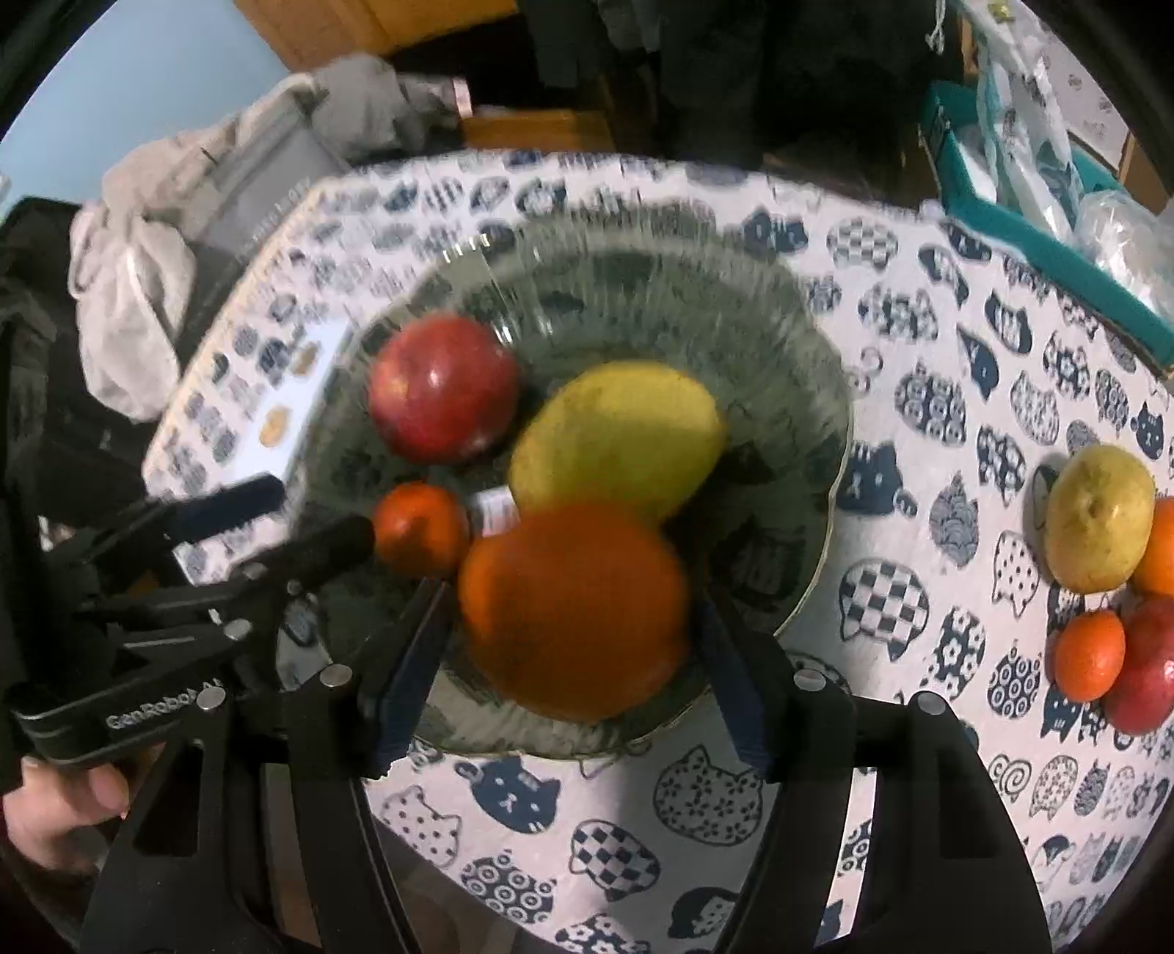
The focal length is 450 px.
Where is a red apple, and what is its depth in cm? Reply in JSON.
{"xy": [442, 395], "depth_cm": 18.4}
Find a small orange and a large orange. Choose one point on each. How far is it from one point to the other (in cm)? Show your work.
Small orange: pixel (422, 525), depth ≈ 18.5 cm
Large orange: pixel (577, 601), depth ≈ 9.2 cm
Gap across the image ≈ 6.4 cm
Depth gap = 18.5 - 9.2 = 9.3 cm
Straight-line distance = √(gap across the image² + depth gap²) = √(6.4² + 9.3²) = 11.3 cm
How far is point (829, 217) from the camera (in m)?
0.190
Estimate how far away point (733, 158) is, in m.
0.541
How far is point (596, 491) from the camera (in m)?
0.139
